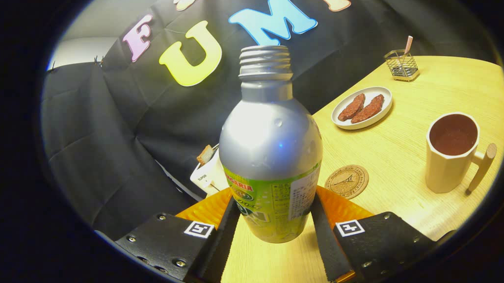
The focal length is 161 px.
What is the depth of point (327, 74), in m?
0.643
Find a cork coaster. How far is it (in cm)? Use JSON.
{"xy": [347, 181], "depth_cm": 25.2}
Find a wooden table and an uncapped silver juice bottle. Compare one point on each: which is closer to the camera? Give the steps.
Wooden table: at (398, 156), depth ≈ 21.7 cm
Uncapped silver juice bottle: at (270, 146), depth ≈ 7.4 cm
Compare the depths: 7.4 < 21.7
Closer: uncapped silver juice bottle
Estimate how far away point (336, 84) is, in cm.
66.0
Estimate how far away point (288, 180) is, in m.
0.079
